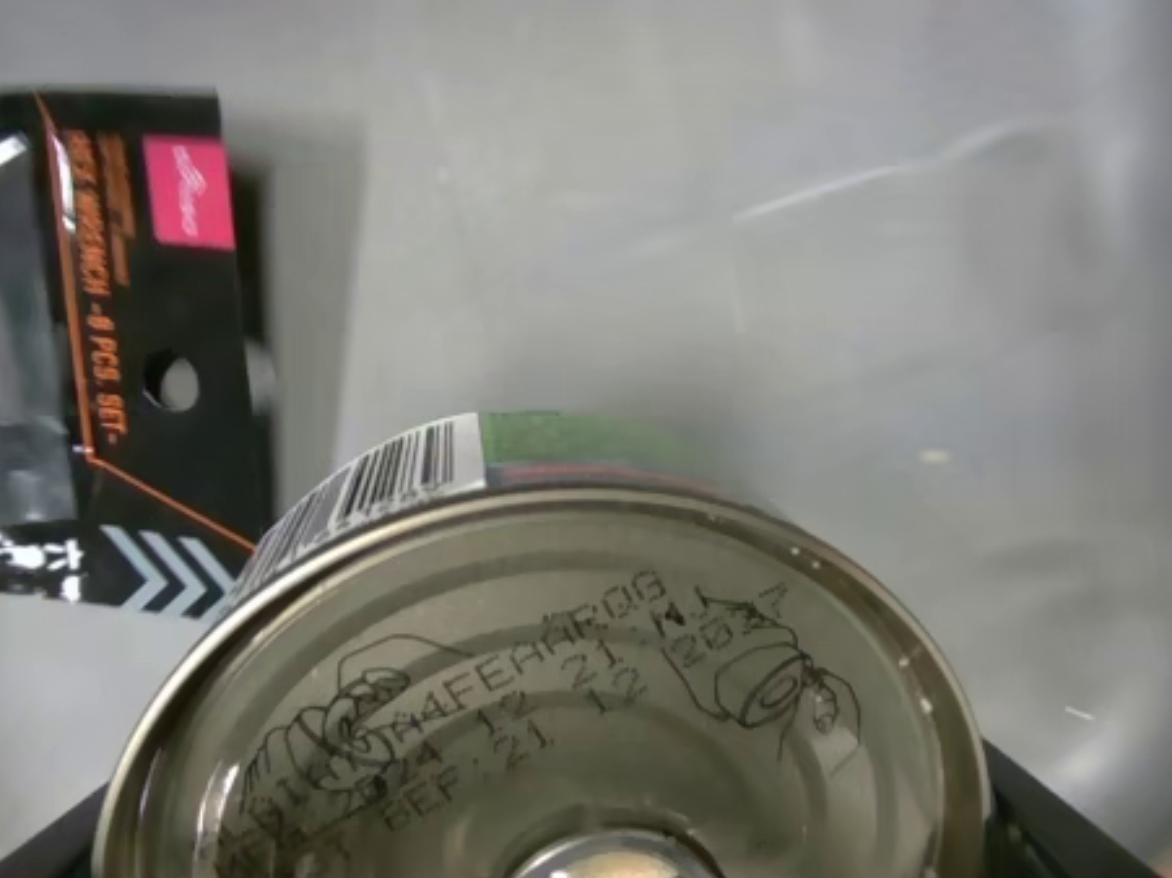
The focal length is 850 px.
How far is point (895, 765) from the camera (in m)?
0.074
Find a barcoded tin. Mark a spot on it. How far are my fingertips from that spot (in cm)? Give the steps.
Where the fingertips would meet: at (559, 767), depth ≈ 9.5 cm
Barcoded tin: at (552, 687), depth ≈ 7.4 cm
Ahead = object depth − fingertip depth = 7.4 − 9.5 = -2.1 cm
Right of the fingertips ≈ 0.0 cm
Down from the fingertips ≈ -1.5 cm
Total distance = √(ahead² + right² + down²) = √((-2.1)² + 0.0² + (-1.5)²) = 2.6 cm
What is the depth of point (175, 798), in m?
0.068
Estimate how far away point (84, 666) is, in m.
0.147
